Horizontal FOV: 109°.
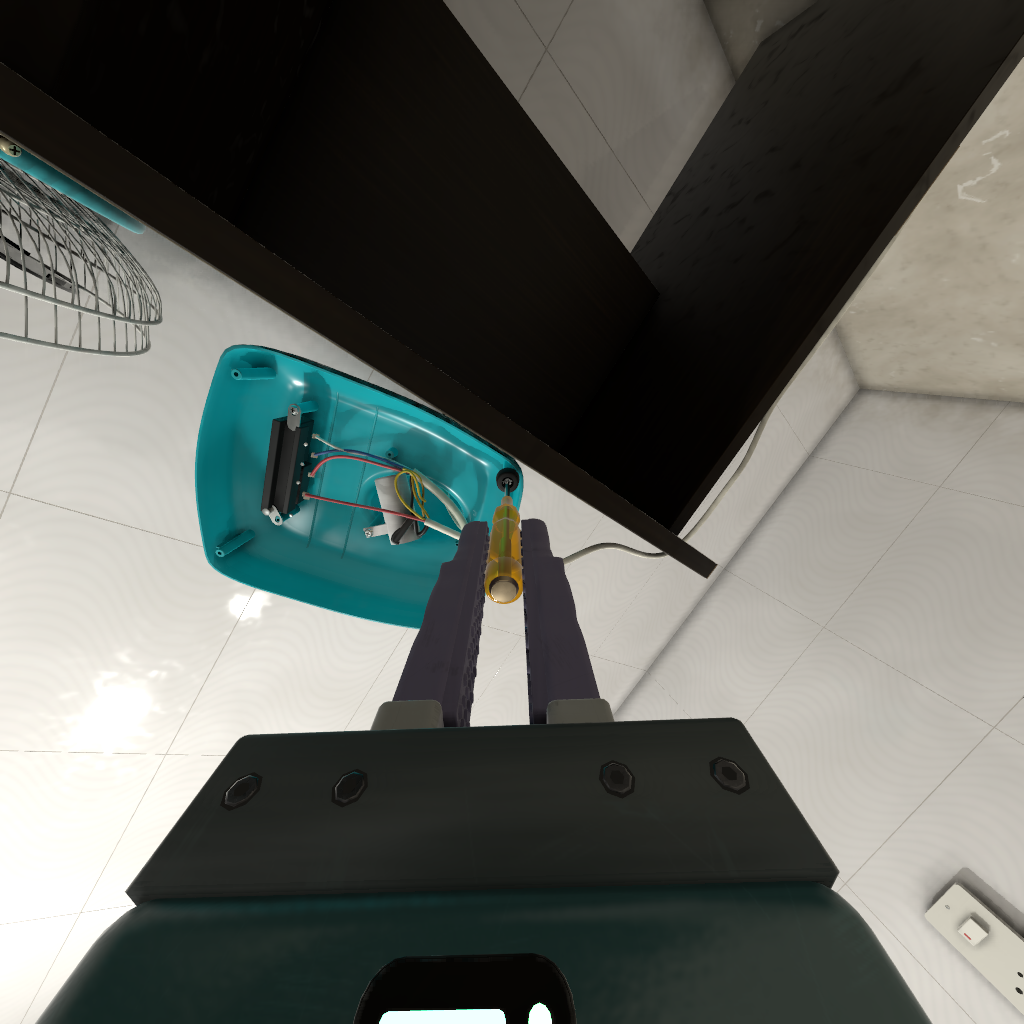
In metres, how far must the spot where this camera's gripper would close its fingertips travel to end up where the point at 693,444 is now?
0.285

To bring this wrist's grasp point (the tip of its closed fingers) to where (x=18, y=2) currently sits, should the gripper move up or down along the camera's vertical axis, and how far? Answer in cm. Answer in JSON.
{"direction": "up", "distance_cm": 18.2}

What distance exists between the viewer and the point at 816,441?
3.757 ft

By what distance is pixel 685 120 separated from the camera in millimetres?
619

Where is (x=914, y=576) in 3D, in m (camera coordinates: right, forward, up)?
(0.983, 0.879, -0.158)

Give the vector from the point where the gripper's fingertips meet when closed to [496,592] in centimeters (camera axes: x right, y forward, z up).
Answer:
(-0.2, -3.7, -1.8)

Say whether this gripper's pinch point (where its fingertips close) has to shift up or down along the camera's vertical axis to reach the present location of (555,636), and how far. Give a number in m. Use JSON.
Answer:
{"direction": "down", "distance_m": 0.020}

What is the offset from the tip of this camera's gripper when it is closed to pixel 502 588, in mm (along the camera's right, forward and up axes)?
(0, -38, -16)

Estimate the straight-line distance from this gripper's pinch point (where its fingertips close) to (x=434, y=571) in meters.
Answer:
0.214

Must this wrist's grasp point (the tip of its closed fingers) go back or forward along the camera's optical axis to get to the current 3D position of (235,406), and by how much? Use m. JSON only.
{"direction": "forward", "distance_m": 0.110}

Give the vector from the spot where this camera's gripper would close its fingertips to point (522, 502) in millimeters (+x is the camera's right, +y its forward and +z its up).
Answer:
(26, 625, 32)

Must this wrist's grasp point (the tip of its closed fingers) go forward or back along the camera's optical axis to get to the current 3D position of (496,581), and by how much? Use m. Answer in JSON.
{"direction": "back", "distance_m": 0.039}

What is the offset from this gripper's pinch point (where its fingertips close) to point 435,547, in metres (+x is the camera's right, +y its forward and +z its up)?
(-0.072, 0.185, -0.023)

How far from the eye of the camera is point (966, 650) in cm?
77.7

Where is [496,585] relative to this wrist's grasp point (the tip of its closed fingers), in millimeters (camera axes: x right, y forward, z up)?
(-2, -39, -15)

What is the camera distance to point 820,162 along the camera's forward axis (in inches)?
15.18

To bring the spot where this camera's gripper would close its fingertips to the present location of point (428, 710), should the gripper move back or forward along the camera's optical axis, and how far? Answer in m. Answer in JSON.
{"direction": "back", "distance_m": 0.099}
